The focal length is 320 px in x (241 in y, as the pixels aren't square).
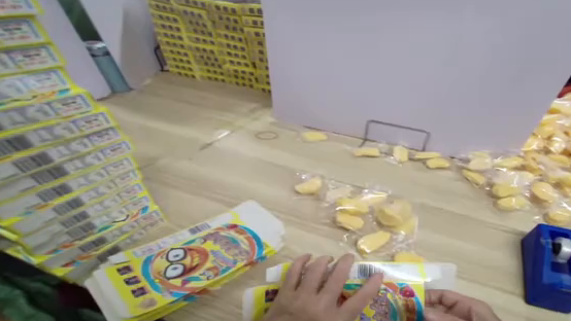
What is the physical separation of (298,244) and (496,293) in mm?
310

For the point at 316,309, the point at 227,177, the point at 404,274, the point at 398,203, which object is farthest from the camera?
the point at 227,177

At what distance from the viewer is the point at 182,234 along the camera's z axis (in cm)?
53.1

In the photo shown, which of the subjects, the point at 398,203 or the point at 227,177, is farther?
the point at 227,177

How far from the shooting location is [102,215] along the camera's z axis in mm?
511

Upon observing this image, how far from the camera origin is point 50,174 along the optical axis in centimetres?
43.6

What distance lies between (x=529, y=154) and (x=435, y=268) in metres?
0.485

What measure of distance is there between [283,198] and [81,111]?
12.64 inches

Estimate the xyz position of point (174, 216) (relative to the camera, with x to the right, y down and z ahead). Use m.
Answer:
(-0.177, 0.127, 0.601)

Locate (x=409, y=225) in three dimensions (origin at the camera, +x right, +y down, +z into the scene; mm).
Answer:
(202, 142, 493)

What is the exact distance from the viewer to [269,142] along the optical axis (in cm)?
77.9

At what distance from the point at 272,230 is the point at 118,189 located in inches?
8.48

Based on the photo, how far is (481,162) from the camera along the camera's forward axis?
0.600 metres

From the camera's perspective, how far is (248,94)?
1.031m

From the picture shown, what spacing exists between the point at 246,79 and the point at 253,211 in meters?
0.654

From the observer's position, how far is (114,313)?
412 millimetres

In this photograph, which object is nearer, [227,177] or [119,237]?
[119,237]

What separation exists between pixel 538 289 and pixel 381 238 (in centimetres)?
23.8

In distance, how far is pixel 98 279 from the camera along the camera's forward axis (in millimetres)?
459

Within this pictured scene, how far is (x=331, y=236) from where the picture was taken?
0.501 meters

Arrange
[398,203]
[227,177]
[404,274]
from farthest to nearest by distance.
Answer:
1. [227,177]
2. [398,203]
3. [404,274]

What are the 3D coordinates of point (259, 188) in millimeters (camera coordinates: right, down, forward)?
(-44, 72, 639)
